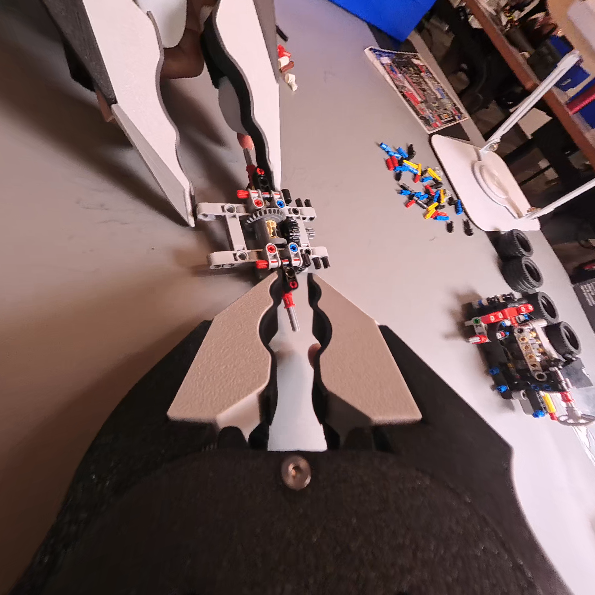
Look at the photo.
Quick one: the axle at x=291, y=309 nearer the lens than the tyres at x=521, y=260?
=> yes
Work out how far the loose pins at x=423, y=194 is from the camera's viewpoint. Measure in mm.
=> Maybe 299 millimetres.
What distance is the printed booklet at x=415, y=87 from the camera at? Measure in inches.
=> Looks like 16.6 inches.
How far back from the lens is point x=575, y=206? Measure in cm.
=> About 136.7 centimetres.
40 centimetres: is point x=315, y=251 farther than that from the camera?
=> no
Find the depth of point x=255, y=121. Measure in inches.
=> It's roughly 5.8 inches from the lens.
